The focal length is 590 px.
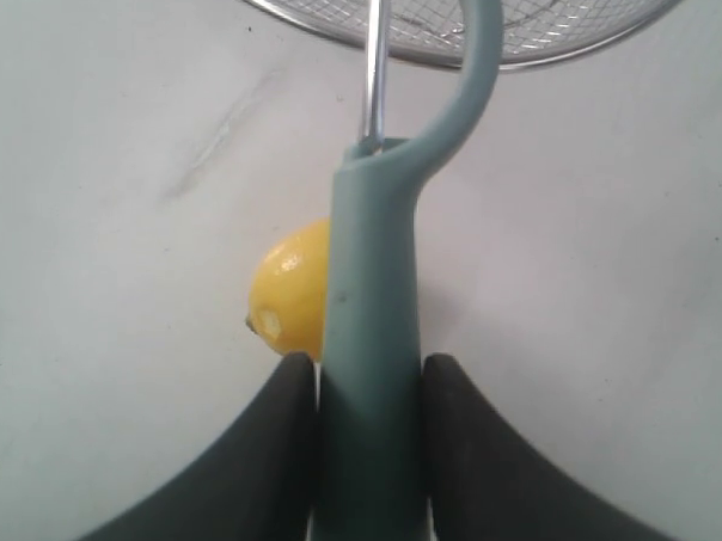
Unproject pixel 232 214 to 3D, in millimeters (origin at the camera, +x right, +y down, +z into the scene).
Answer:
(-62, -27, 286)

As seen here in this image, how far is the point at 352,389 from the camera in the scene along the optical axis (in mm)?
101

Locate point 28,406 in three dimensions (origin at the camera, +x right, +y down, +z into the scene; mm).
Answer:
(-159, 65, 289)

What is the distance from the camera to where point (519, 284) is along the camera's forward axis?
26.4 centimetres

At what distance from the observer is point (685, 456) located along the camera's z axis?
24.6 cm

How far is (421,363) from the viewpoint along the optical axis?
0.111 metres

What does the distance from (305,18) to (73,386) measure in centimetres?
20.1

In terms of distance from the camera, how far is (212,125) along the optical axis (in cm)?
29.3

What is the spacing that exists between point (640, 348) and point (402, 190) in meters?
0.184

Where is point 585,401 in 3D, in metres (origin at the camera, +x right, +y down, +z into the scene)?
(0.095, 0.056, 0.254)

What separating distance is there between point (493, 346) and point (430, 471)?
0.547 ft

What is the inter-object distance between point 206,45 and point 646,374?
0.259 metres

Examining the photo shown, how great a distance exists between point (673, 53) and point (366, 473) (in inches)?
10.16

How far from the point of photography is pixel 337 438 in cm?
9.9

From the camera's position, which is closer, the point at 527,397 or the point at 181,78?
the point at 527,397

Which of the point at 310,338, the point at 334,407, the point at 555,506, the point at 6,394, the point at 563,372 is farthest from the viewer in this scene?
the point at 6,394

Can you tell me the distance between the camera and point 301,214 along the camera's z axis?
0.281 meters

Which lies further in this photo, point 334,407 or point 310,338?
point 310,338

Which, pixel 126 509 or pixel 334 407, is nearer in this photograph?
pixel 334 407

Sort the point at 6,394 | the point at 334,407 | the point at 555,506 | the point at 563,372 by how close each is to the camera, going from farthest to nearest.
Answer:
1. the point at 6,394
2. the point at 563,372
3. the point at 334,407
4. the point at 555,506

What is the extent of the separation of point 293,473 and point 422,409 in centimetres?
2.7

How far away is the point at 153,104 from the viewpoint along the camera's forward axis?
29.9cm

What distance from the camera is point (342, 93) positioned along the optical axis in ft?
0.937
